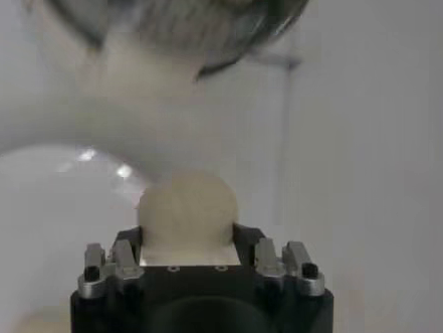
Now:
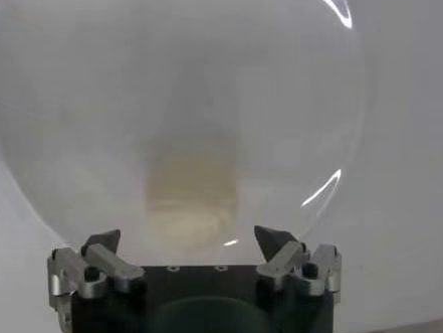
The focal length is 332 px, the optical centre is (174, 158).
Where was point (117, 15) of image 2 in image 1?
[5, 221]
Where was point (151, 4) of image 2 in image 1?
[31, 213]
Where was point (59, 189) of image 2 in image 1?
out of view
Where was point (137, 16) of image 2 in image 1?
[20, 221]
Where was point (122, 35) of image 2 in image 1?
[7, 233]
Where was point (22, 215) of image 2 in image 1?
out of view
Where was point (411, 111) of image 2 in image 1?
hidden
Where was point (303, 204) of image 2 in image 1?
out of view
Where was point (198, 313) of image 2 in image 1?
on the gripper
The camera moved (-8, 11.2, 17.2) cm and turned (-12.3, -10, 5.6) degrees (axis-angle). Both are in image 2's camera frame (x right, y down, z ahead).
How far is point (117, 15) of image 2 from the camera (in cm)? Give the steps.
Match in image 1: (5, 221)
Lens distortion: small
Corrected for the turn = (5, 221) rotated by (12.3, 10, -5.6) degrees = (78, 159)
Parallax in y = 159 - 15 = 144 px
Pixels from centre = 159 - 158 = 1 px
Depth = (focal length * move down - pixels from centre * move ahead) / parallax = (332 * 11.2 - 1 * 17.2) / 144 = (3718.4 - 17.2) / 144 = 3701.2 / 144 = 25.7 cm
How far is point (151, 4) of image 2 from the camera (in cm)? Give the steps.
Match in image 1: (31, 213)
Lens distortion: small
Corrected for the turn = (31, 213) rotated by (12.3, 10, -5.6) degrees = (99, 150)
Parallax in y = 150 - 4 = 146 px
Pixels from centre = 150 - 158 = -8 px
Depth = (focal length * move down - pixels from centre * move ahead) / parallax = (332 * 11.2 - (-8) * 17.2) / 146 = (3718.4 - (-137.6)) / 146 = 3856 / 146 = 26.4 cm
